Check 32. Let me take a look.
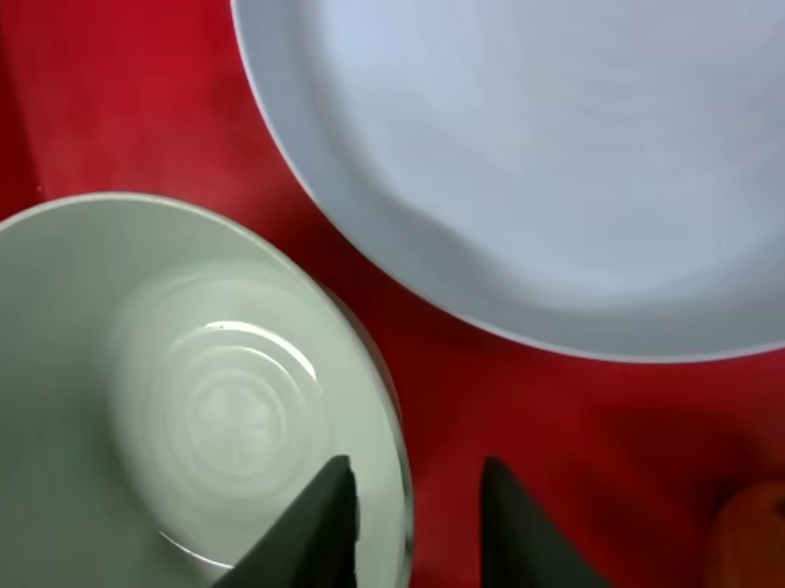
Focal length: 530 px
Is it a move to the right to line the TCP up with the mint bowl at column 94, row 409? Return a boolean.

false

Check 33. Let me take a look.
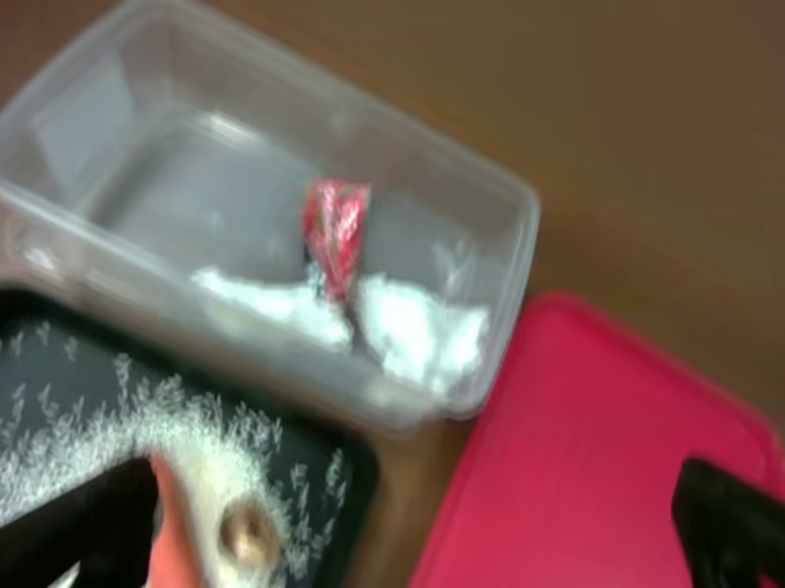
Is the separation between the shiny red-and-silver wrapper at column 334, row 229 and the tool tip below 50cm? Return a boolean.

true

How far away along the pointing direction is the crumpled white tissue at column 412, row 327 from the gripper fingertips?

About 26.3cm along the axis.

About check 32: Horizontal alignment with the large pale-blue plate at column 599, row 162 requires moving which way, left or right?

Confirmed: right.

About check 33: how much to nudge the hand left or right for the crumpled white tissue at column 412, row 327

Close to 0.6cm left.

